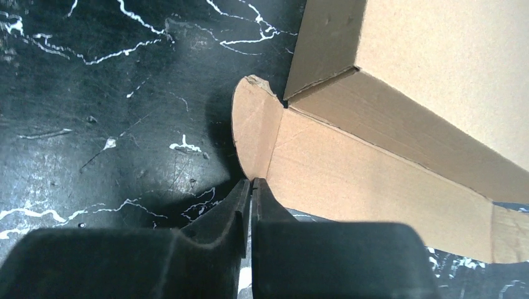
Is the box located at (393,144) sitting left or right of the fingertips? Right
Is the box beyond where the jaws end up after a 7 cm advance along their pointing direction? No
